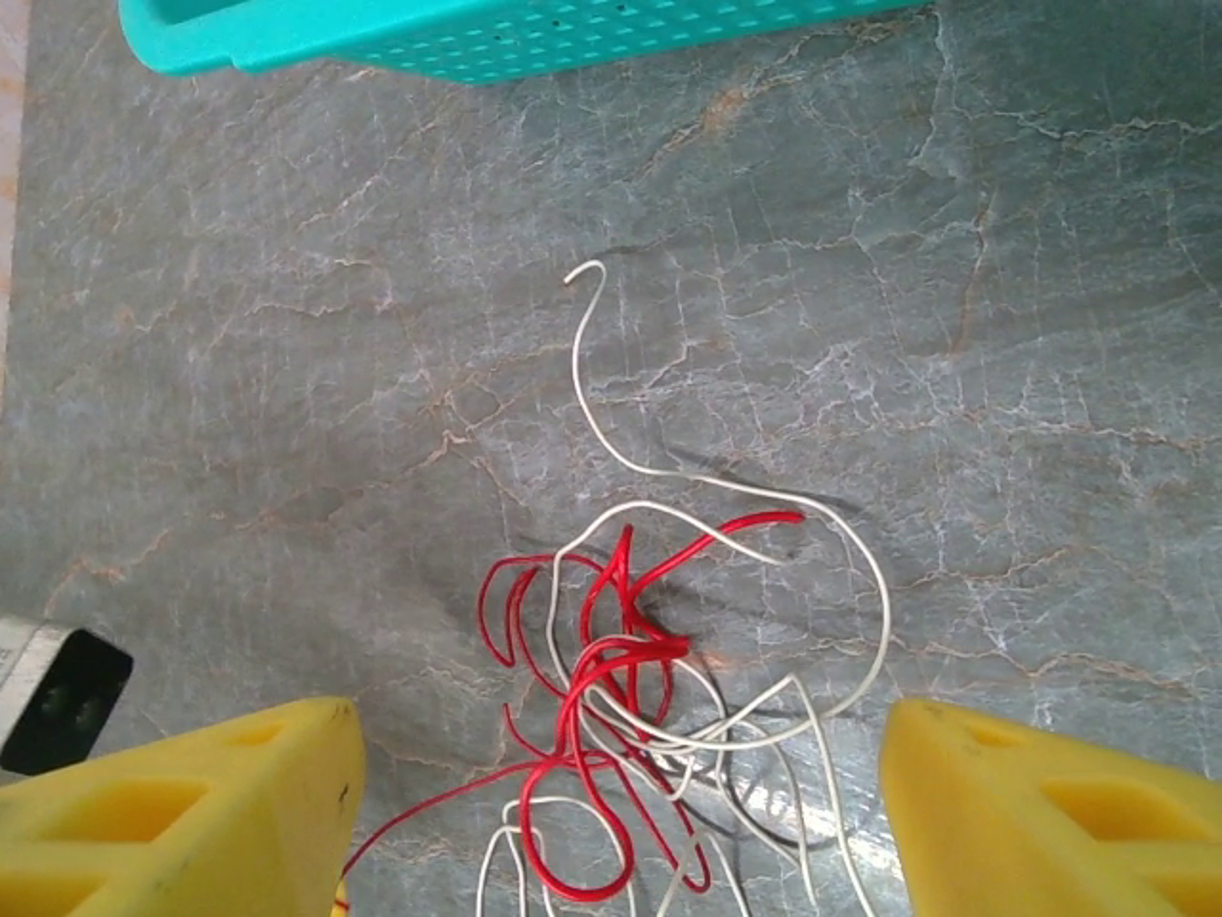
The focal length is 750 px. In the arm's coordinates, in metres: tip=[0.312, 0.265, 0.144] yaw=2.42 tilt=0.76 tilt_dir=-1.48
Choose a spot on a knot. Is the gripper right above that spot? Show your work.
Knot: pixel (611, 650)
Spot straight below the gripper: (889, 600)
Error right in the image ≈ -0.086 m
Error up in the image ≈ -0.022 m
Image right, in the arm's axes = (cos(yaw), sin(yaw)) = (cos(2.42), sin(2.42)) = (-0.751, 0.661)
Image up, in the arm's axes = (-sin(yaw), cos(yaw)) = (-0.661, -0.751)
Move = error right × image right + error up × image up = -0.086 × (-0.751, 0.661) + (-0.022) × (-0.661, -0.751) = (0.079, -0.040) m
Target = tip + move = (0.312, 0.265) + (0.079, -0.040) = (0.391, 0.225) m
Distance to move = √(0.079² + (-0.040)²) = 0.089 m
Lined up (within 0.02 m)? 0.089 ≥ 0.02, so no
